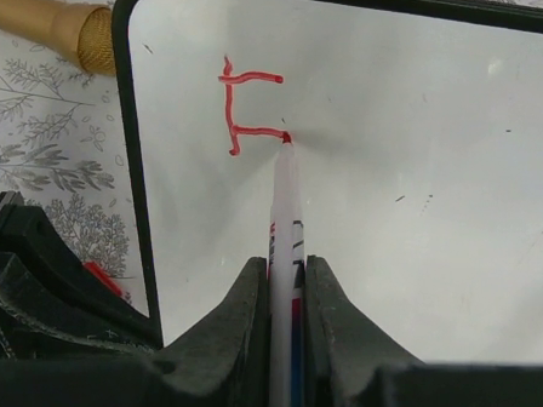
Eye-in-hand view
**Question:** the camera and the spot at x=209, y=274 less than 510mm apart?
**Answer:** yes

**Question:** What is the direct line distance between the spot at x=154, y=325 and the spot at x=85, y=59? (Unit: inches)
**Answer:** 8.1in

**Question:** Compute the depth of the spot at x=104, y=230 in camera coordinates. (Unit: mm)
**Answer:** 390mm

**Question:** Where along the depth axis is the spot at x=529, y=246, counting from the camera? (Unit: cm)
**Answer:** 20.3cm

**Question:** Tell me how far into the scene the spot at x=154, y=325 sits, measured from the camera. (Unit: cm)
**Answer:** 27.7cm

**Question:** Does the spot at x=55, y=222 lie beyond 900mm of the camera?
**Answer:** no

